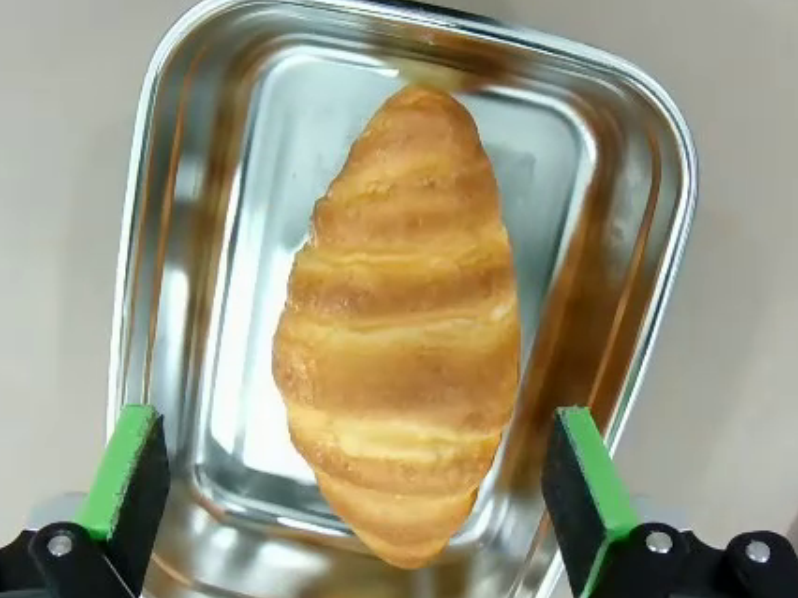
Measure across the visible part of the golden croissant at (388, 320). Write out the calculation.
Actual size ≈ 6.1 cm
Edges: (289, 296), (518, 353)
Apparent size = √((518 - 289)² + (353 - 296)²) = 236 px
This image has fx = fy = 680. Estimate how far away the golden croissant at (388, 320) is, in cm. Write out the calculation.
Depth = focal length · actual size / apparent size = 680 · 6.1 / 236 = 17.6 cm
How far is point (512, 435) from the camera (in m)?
0.207
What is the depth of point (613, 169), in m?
0.182
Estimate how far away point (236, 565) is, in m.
0.206
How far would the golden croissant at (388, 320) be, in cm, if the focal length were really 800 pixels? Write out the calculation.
Depth = focal length · actual size / apparent size = 800 · 6.1 / 236 = 20.7 cm
